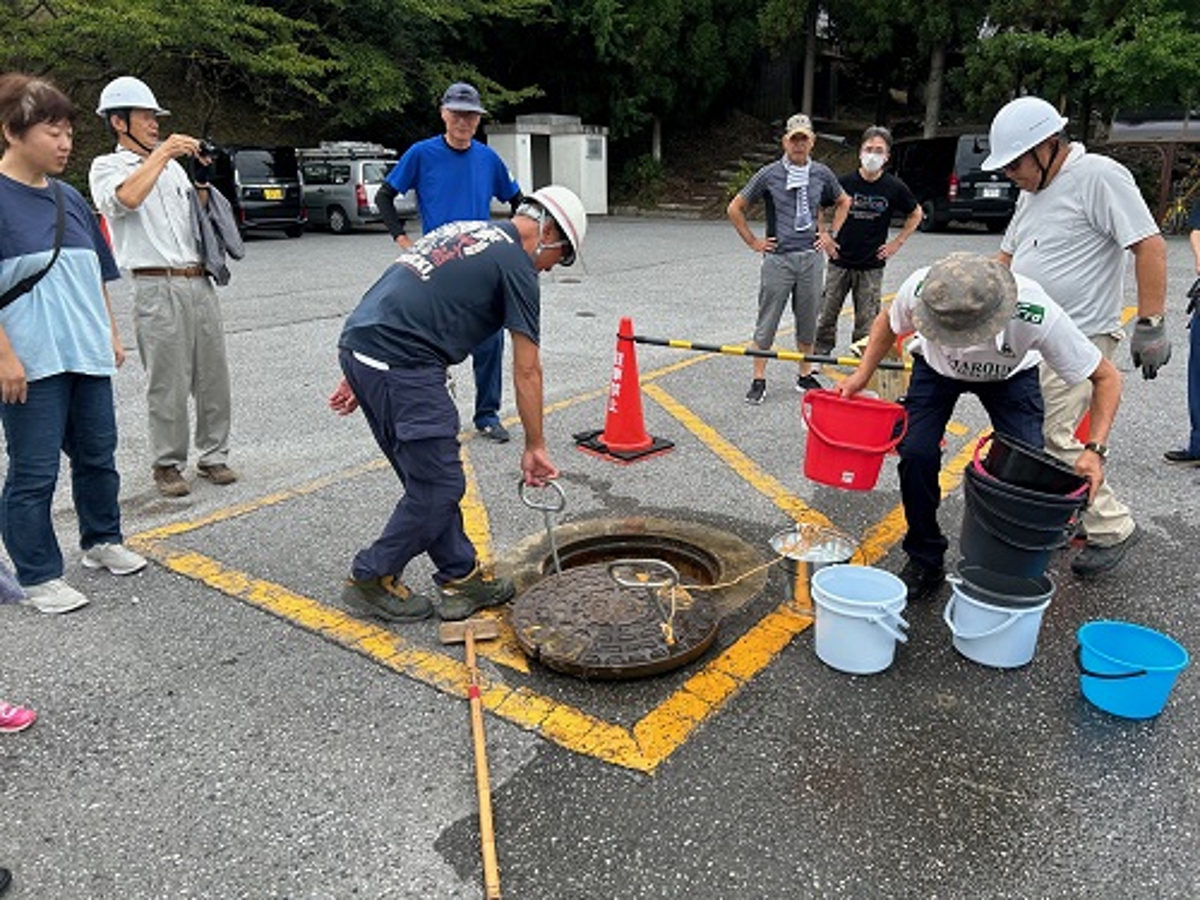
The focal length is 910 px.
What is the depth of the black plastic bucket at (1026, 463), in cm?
307.0
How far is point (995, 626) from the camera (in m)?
3.156
